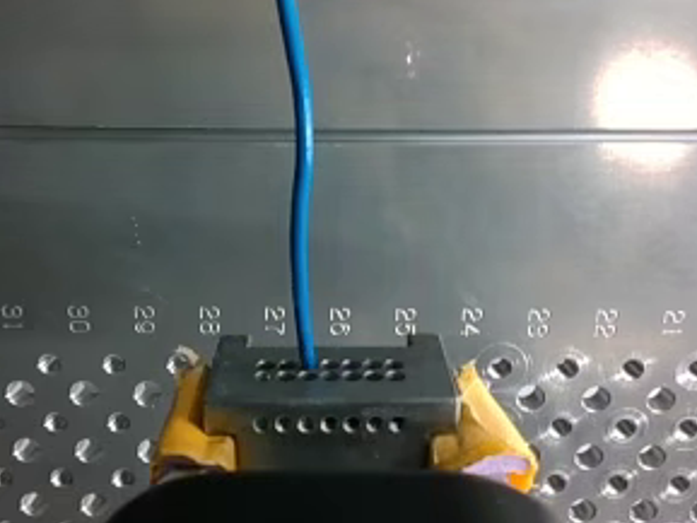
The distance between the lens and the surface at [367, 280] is 21.8 cm.
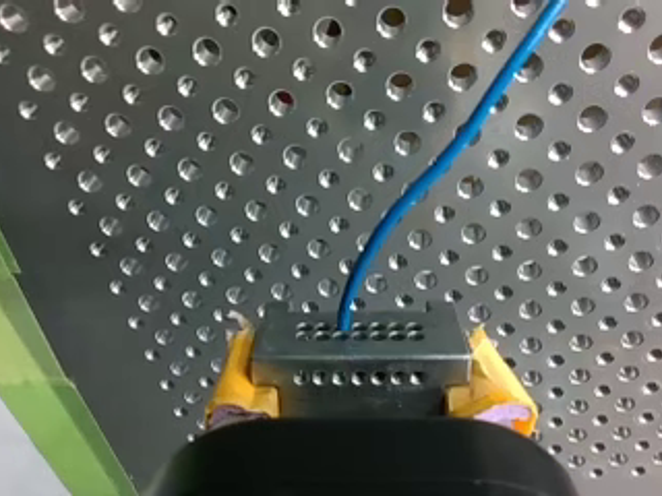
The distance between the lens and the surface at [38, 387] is 31.8 cm.
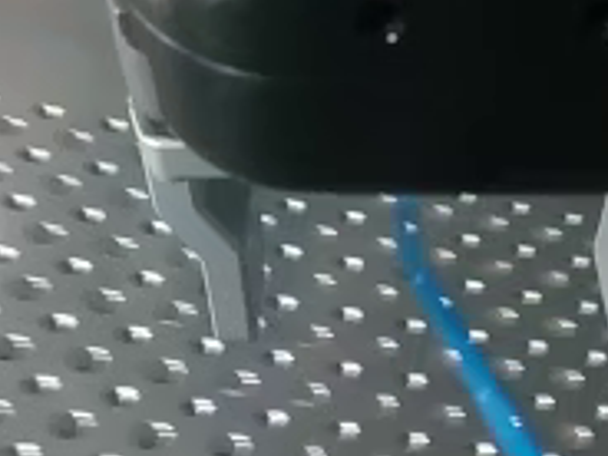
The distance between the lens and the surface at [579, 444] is 28.9 cm.
